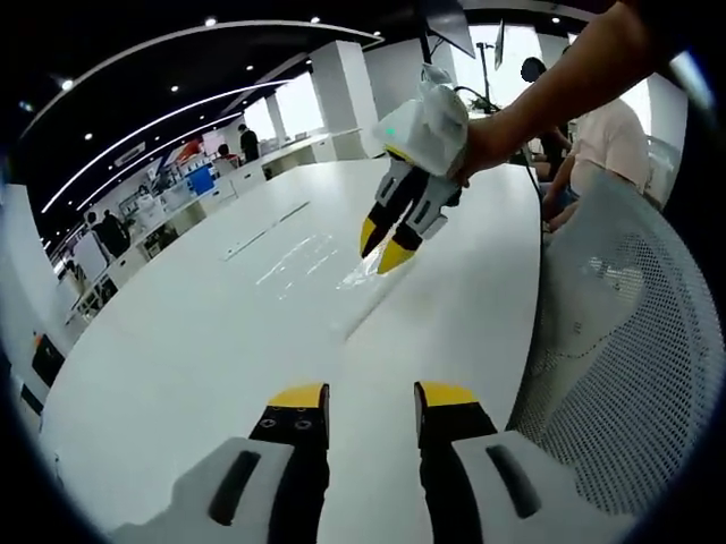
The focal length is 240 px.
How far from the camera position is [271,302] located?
1.137 feet

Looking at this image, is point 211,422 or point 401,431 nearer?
point 401,431

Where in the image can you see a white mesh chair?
(625, 341)

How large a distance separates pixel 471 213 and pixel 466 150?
252 mm

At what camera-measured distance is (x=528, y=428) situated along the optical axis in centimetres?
14.8

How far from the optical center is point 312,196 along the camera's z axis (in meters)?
0.728

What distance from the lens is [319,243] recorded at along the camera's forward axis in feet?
1.514

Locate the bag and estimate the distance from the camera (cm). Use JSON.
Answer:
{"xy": [301, 263], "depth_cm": 41.7}

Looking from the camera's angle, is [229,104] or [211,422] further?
[229,104]

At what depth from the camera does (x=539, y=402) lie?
164 millimetres

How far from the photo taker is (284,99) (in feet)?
15.794

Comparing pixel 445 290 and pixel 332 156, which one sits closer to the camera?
pixel 445 290

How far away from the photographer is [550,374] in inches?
6.98

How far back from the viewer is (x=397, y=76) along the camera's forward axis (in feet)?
12.590

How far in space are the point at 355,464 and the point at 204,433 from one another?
181 millimetres

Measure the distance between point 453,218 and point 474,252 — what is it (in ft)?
0.396

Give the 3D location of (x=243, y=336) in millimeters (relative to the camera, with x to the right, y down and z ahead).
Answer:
(-179, 86, 299)

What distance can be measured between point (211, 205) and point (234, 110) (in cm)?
591.7

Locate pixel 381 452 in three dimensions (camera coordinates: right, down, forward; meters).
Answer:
(0.009, 0.147, 0.159)
